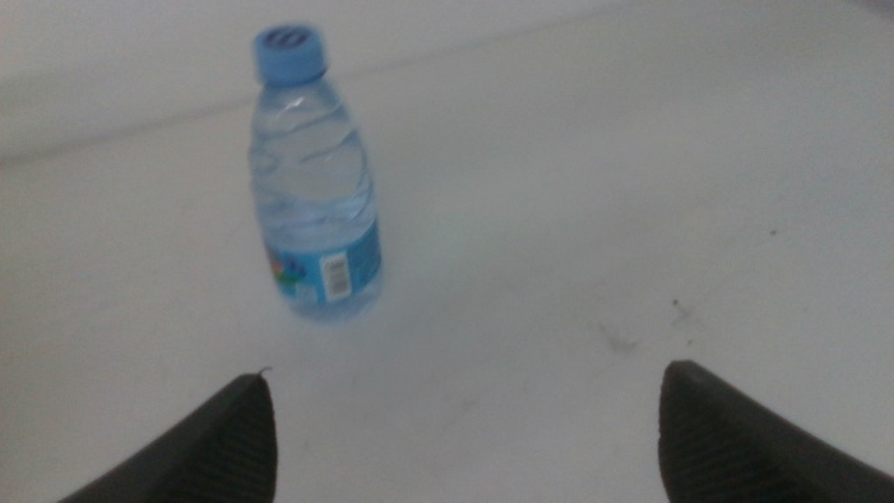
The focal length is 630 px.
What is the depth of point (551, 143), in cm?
51.3
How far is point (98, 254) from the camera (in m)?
0.434
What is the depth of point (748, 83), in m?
0.571
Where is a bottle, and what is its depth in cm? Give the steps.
Position in the image: (312, 176)
Edges: (252, 182), (367, 164)
Apparent size = sqrt((367 - 252)^2 + (182 - 164)^2) = 116 px
Actual size ≈ 5.9 cm
Distance = focal length * actual size / apparent size = 630 * 5.9 / 116 = 32.0 cm
